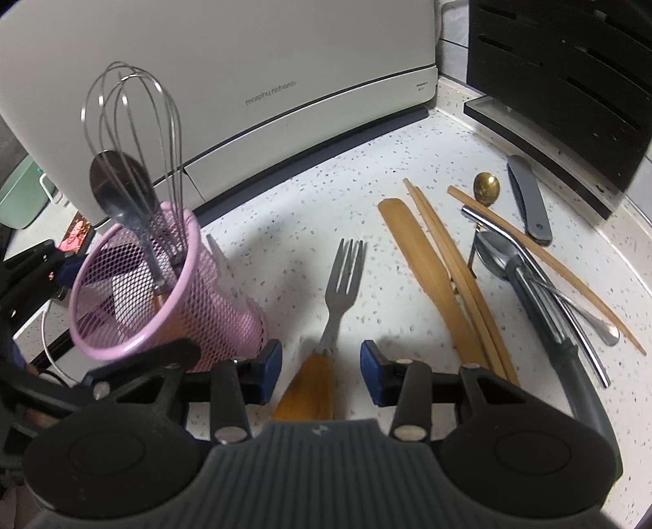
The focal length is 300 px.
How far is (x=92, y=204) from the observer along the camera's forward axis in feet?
0.59

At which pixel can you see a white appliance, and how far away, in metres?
(261,69), 0.190 metres

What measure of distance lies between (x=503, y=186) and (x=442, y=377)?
224 mm

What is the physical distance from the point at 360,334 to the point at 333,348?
1.9 centimetres

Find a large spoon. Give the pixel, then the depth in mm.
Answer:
(122, 191), 115 mm

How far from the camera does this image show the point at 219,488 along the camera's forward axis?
0.04m

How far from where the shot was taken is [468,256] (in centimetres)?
20.4

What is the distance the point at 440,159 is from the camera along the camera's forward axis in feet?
0.86

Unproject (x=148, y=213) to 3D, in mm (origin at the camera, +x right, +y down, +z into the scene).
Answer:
(-87, -30, 132)

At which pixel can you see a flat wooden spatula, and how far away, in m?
(423, 268), 0.203 m

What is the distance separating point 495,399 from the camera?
0.07m

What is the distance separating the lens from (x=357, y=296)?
206 millimetres

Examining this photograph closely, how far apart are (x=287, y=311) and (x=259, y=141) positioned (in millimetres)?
144

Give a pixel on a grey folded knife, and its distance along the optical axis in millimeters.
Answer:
[529, 203], 205 millimeters

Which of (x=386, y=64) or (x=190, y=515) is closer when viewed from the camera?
(x=190, y=515)

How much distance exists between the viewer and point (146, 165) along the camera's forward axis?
0.659 feet

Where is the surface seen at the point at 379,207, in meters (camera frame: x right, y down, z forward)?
(0.046, -0.054, 0.239)

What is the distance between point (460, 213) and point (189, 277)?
0.20m

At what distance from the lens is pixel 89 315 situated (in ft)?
0.49

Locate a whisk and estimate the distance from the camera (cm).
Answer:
(135,134), 17.6 cm

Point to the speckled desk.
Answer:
(309, 212)

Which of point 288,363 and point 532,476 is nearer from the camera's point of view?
point 532,476

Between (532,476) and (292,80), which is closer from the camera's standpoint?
(532,476)
